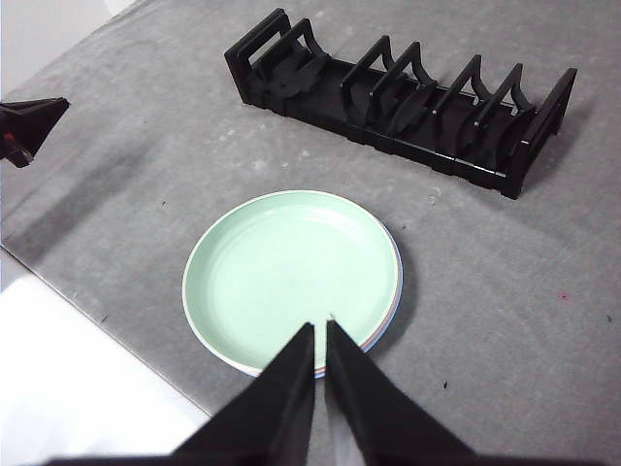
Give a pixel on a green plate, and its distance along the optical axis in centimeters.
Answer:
(292,273), 44.5 centimeters

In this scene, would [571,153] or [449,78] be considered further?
[449,78]

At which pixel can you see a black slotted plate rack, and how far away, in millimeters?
(408, 97), 549 millimeters

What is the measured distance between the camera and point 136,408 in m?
0.402

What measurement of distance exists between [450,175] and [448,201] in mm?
37

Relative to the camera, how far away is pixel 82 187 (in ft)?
1.963

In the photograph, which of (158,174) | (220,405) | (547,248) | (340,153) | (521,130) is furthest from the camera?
(158,174)

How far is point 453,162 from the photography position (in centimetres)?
47.6

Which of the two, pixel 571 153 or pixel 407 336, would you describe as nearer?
pixel 407 336

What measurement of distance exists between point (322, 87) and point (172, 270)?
0.323 m

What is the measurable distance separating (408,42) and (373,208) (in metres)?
0.312

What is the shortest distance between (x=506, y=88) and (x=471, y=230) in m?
0.150

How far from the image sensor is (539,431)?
1.084 feet

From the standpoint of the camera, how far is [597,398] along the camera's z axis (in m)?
0.335

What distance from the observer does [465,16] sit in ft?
2.171

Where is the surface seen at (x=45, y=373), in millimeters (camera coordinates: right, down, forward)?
(-275, 142, 441)

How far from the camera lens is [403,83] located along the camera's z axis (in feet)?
1.826

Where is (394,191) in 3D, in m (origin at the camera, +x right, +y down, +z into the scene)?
(0.086, -0.045, 0.492)

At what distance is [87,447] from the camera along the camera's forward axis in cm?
38.9
